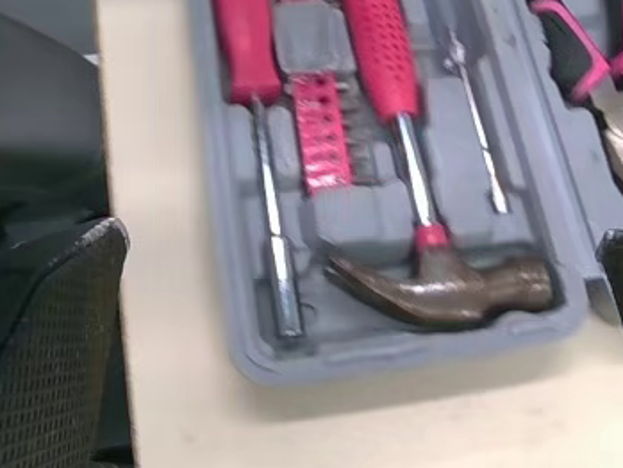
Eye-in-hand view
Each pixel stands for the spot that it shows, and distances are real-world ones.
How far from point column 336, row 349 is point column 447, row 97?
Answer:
10.2 centimeters
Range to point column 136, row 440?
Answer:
Somewhere near 22.2 centimeters.
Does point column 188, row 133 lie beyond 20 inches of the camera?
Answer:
no
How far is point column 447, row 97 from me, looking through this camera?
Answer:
I'd say 25.6 centimeters.
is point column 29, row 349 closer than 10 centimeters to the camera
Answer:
yes
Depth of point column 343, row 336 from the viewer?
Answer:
Estimated at 23.0 centimeters.
